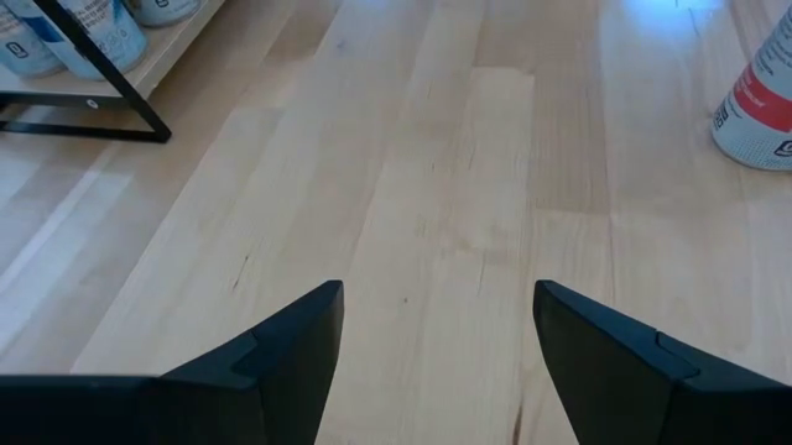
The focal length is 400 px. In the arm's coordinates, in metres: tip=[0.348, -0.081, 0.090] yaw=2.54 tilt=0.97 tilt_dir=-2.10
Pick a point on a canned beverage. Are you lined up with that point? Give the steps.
Canned beverage: at (751, 122)
Going straight down, the gripper lands at: (443, 385)
Error right in the image ~ 0.173 m
Error up in the image ~ 0.119 m
Image right, in the arm's axes = (cos(yaw), sin(yaw)) = (cos(2.54), sin(2.54)) = (-0.824, 0.566)
Image up, in the arm's axes = (-sin(yaw), cos(yaw)) = (-0.566, -0.824)
Move = error right * image right + error up * image up = 0.173 * (-0.824, 0.566) + 0.119 * (-0.566, -0.824) = (-0.210, 0.000) m
New position = tip + move = (0.348, -0.081) + (-0.210, 0.000) = (0.138, -0.081) m
Distance to move = sqrt((-0.210)**2 + 0.000**2) = 0.210 m
Lined up (within 0.02 m)? 0.210 >= 0.02, so no
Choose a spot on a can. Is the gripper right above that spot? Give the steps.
Can: at (116, 22)
Going straight down, the gripper lands at: (443, 385)
Error right in the image ~ -0.207 m
Error up in the image ~ 0.223 m
Image right, in the arm's axes = (cos(yaw), sin(yaw)) = (cos(2.54), sin(2.54)) = (-0.824, 0.566)
Image up, in the arm's axes = (-sin(yaw), cos(yaw)) = (-0.566, -0.824)
Move = error right * image right + error up * image up = -0.207 * (-0.824, 0.566) + 0.223 * (-0.566, -0.824) = (0.044, -0.301) m
New position = tip + move = (0.348, -0.081) + (0.044, -0.301) = (0.392, -0.382) m
Distance to move = sqrt(0.044**2 + (-0.301)**2) = 0.304 m
Lined up (within 0.02 m)? 0.304 >= 0.02, so no
